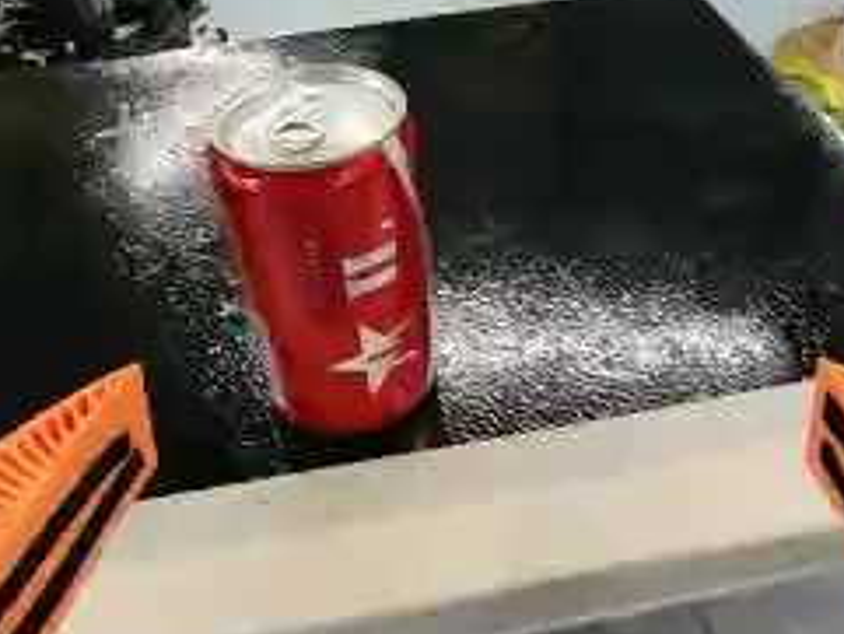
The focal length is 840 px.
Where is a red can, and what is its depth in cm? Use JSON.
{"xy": [309, 159], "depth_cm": 21.2}
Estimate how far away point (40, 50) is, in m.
2.166
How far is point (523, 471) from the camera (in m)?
0.252
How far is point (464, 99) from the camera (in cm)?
44.9
